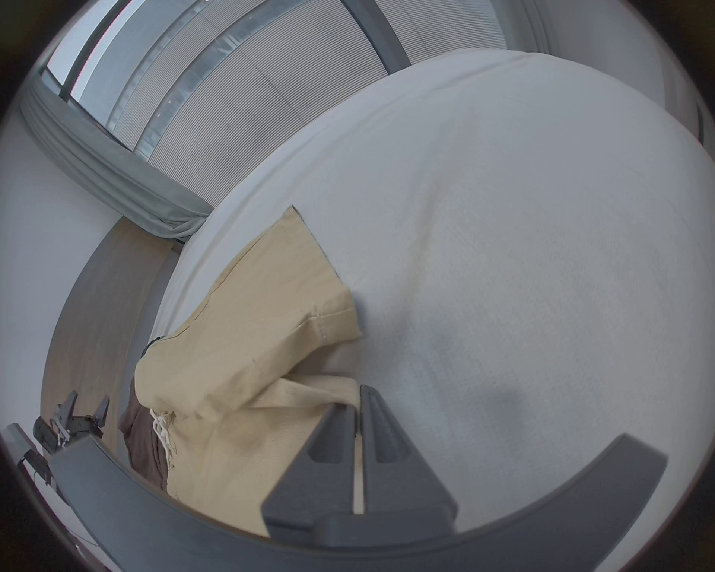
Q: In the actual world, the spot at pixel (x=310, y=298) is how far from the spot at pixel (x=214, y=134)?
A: approximately 1224 mm
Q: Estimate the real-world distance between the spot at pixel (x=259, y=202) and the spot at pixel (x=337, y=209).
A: approximately 289 mm
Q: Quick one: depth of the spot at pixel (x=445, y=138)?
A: approximately 163 mm
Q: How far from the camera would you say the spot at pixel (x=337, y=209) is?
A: approximately 194 mm
